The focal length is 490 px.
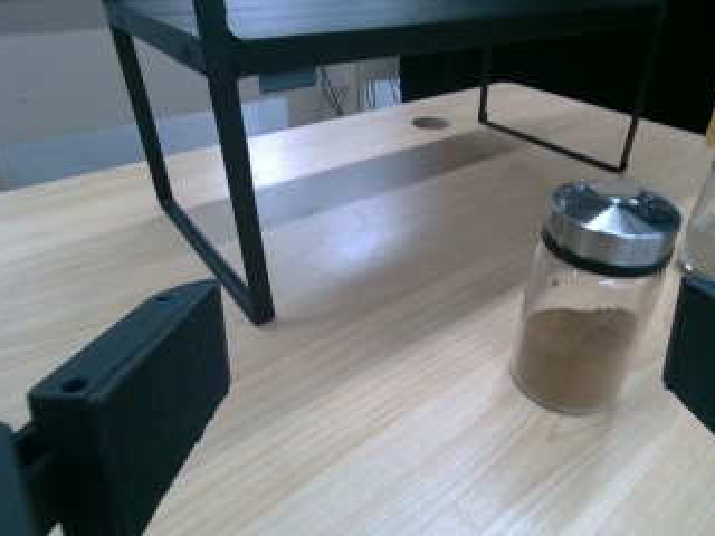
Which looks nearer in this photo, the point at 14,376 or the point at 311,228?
the point at 14,376

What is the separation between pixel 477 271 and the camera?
37.7 cm

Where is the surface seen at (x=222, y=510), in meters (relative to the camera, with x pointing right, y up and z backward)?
(-0.060, -0.109, -0.222)

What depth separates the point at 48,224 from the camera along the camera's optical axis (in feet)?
1.494

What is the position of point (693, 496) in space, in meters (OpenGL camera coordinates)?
(0.163, -0.111, -0.221)

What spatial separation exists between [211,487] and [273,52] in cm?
21.2

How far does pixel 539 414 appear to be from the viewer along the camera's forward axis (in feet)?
0.858

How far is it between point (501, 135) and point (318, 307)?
0.426 meters

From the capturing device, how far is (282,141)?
0.622 meters

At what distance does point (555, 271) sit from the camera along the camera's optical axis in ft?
0.749

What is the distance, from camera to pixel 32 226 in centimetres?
45.0

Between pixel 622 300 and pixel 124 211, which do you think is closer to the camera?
pixel 622 300

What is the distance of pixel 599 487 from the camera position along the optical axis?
0.224 metres

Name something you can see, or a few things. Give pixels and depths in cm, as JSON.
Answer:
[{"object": "black two-tier metal shelf rack", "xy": [233, 182], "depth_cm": 26.3}, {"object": "silver metal lid", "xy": [613, 226], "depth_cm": 20.5}]

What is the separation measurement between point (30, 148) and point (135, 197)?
4.078 feet

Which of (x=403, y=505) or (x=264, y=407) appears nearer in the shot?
(x=403, y=505)

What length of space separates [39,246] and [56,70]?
121.2 centimetres

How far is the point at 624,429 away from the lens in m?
0.251
